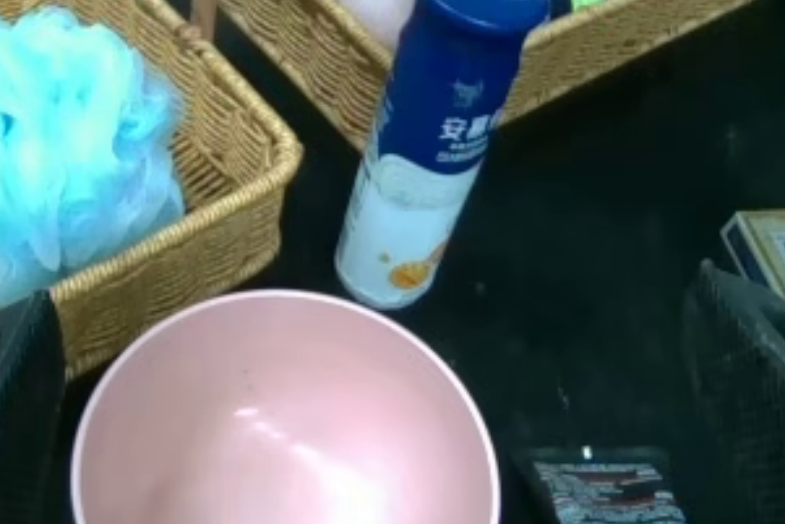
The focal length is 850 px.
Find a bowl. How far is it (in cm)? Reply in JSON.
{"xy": [282, 488], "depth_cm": 35.2}
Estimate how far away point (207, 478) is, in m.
0.347
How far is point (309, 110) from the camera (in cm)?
49.0
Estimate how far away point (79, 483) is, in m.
0.279
